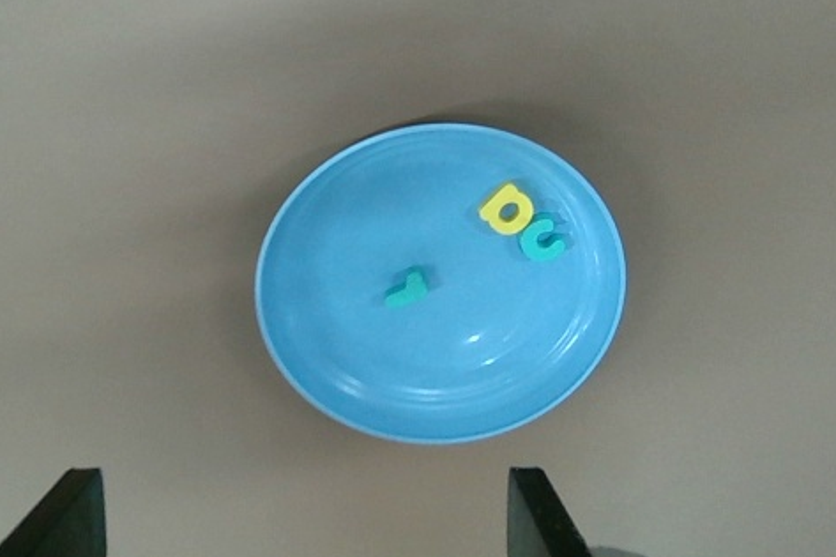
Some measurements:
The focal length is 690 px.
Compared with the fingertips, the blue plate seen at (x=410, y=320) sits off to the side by 4.4 centimeters to the right.
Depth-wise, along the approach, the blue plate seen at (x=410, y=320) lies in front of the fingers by 23.2 centimeters.
